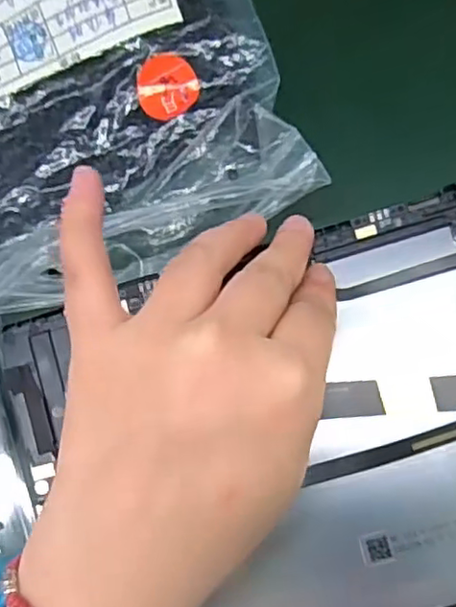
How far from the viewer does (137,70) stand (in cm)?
27.5

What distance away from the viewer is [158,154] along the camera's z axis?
0.887ft

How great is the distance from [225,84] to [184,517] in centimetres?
18.8

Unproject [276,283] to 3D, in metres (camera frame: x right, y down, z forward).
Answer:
(0.015, -0.004, 0.191)

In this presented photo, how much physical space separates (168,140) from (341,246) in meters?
0.089

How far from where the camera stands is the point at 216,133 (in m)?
0.258

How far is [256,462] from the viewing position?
15.3 centimetres

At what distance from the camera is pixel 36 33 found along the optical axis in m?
0.281

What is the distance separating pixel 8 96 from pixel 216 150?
9.2 centimetres

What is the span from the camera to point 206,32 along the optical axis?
0.275 m

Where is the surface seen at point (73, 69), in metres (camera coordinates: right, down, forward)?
(-0.062, -0.089, 0.280)

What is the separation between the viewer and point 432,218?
0.227 meters

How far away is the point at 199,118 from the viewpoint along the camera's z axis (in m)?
0.269

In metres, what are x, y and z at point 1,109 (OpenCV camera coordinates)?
(-0.093, -0.074, 0.283)

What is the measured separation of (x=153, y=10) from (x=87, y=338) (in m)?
0.159

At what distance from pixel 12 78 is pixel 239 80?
93mm

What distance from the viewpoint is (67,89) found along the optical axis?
0.919ft

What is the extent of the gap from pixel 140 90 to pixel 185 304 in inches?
5.26
